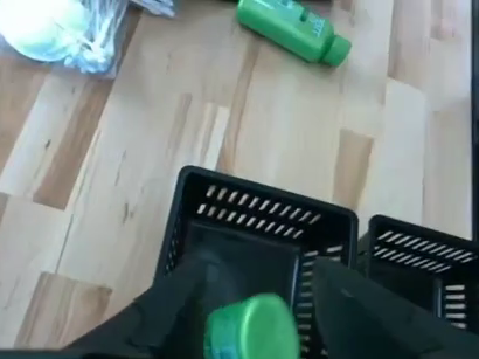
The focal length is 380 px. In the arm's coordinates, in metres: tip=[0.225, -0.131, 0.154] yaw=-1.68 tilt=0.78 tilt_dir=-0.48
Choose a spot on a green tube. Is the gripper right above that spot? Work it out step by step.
Green tube: pixel (272, 15)
Spot straight below the gripper: (159, 322)
Gap right in the picture ≈ 0.075 m
Gap up in the picture ≈ 0.252 m
Picture right, in the arm's axes = (cos(yaw), sin(yaw)) = (cos(-1.68), sin(-1.68)) = (-0.109, -0.994)
Picture up, in the arm's axes = (-sin(yaw), cos(yaw)) = (0.994, -0.109)
Move = gap right × picture right + gap up × picture up = 0.075 × (-0.109, -0.994) + 0.252 × (0.994, -0.109) = (0.242, -0.102) m
New position = tip + move = (0.225, -0.131) + (0.242, -0.102) = (0.467, -0.233) m
Length of the move = √(0.242² + (-0.102)²) = 0.263 m
Lined up (within 0.02 m)? 0.263 ≥ 0.02, so no
